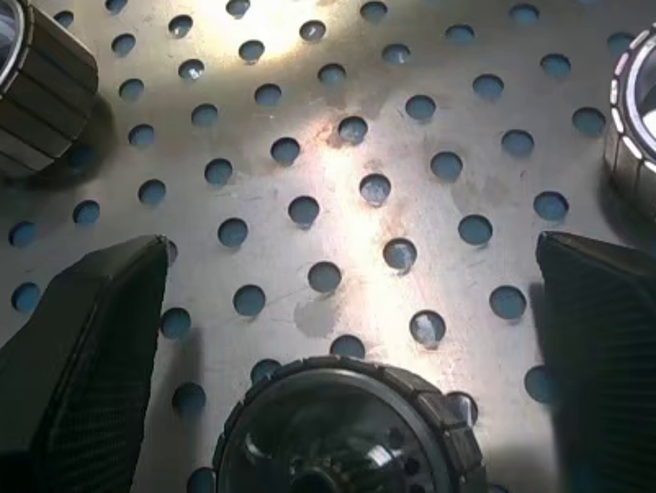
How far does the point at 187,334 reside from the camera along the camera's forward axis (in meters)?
0.12

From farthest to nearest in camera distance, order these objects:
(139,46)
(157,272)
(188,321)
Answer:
(139,46)
(188,321)
(157,272)

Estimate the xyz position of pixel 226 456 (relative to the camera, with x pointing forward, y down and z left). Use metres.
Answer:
(0.092, 0.029, 0.014)

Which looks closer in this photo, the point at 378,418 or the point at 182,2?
the point at 378,418

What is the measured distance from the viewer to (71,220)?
0.13 m

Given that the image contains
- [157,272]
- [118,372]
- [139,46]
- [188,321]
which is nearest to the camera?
[118,372]

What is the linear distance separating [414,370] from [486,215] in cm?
3.3

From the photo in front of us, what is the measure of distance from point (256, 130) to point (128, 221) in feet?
0.11

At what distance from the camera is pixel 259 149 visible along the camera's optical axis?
136 mm

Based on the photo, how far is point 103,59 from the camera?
15.1 centimetres

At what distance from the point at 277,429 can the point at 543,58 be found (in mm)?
96

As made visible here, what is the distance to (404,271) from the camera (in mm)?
121

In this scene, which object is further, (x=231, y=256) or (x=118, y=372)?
(x=231, y=256)

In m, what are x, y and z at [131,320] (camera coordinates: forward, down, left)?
(0.086, 0.010, 0.027)

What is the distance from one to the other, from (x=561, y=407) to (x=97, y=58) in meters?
0.13

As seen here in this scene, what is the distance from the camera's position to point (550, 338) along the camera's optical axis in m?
0.11

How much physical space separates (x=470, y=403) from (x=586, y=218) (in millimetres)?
41

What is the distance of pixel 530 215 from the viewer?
0.12m

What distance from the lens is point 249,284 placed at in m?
0.12

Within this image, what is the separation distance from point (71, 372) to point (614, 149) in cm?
9.6

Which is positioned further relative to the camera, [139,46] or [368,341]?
[139,46]

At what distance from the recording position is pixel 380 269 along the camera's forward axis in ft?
0.40

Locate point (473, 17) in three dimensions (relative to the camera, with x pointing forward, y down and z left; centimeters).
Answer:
(14.3, -5.1, -3.2)
